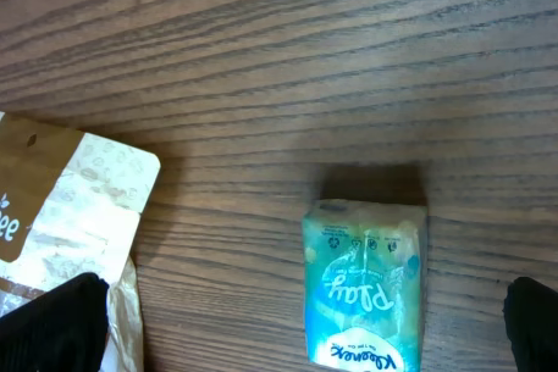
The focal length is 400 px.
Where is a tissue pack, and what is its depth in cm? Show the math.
Position in the image: (368, 288)
Edges: (304, 285), (423, 285)
Apparent size = 423 - 304 = 119 px
Actual size ~ 4.7 cm
Distance from the camera = focal length * actual size / apparent size = 400 * 4.7 / 119 = 15.8 cm
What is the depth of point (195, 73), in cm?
20.0
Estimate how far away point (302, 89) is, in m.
0.19
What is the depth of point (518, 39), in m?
0.16
